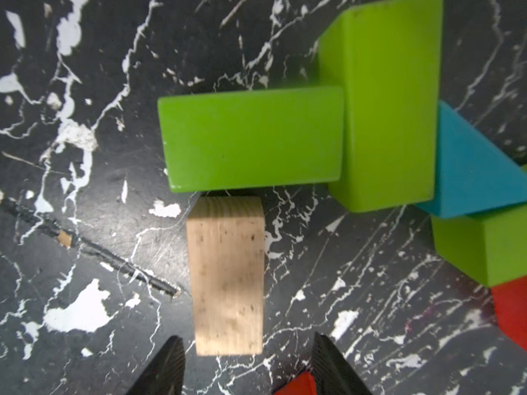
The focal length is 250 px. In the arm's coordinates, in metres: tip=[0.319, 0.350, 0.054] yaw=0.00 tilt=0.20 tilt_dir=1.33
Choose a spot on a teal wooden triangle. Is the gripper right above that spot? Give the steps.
Teal wooden triangle: at (471, 169)
Spot straight below the gripper: (251, 324)
Gap right in the picture ≈ 0.078 m
Gap up in the picture ≈ 0.063 m
Picture right, in the arm's axes = (cos(yaw), sin(yaw)) = (cos(0.00), sin(0.00)) = (1.000, 0.000)
Picture up, in the arm's axes = (-sin(yaw), cos(yaw)) = (0.000, 1.000)
Move = gap right · picture right + gap up · picture up = 0.078 · (1.000, 0.000) + 0.063 · (0.000, 1.000) = (0.078, 0.063) m
Target = tip + move = (0.319, 0.350) + (0.078, 0.063) = (0.397, 0.413) m
Distance to move = √(0.078² + 0.063²) = 0.100 m
Lined up (within 0.02 m)? 0.100 ≥ 0.02, so no
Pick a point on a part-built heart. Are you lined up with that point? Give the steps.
Part-built heart: at (386, 96)
Spot straight below the gripper: (251, 324)
Gap right in the picture ≈ 0.044 m
Gap up in the picture ≈ 0.085 m
Picture right, in the arm's axes = (cos(yaw), sin(yaw)) = (cos(0.00), sin(0.00)) = (1.000, 0.000)
Picture up, in the arm's axes = (-sin(yaw), cos(yaw)) = (0.000, 1.000)
Move = gap right · picture right + gap up · picture up = 0.044 · (1.000, 0.000) + 0.085 · (0.000, 1.000) = (0.044, 0.085) m
Target = tip + move = (0.319, 0.350) + (0.044, 0.085) = (0.363, 0.435) m
Distance to move = √(0.044² + 0.085²) = 0.096 m
Lined up (within 0.02 m)? 0.096 ≥ 0.02, so no
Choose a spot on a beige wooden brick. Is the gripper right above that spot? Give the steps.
Beige wooden brick: at (225, 273)
Spot straight below the gripper: (251, 324)
Gap right in the picture ≈ -0.011 m
Gap up in the picture ≈ 0.023 m
Picture right, in the arm's axes = (cos(yaw), sin(yaw)) = (cos(0.00), sin(0.00)) = (1.000, 0.000)
Picture up, in the arm's axes = (-sin(yaw), cos(yaw)) = (0.000, 1.000)
Move = gap right · picture right + gap up · picture up = -0.011 · (1.000, 0.000) + 0.023 · (0.000, 1.000) = (-0.011, 0.023) m
Target = tip + move = (0.319, 0.350) + (-0.011, 0.023) = (0.308, 0.373) m
Distance to move = √((-0.011)² + 0.023²) = 0.025 m
Lined up (within 0.02 m)? 0.025 ≥ 0.02, so no
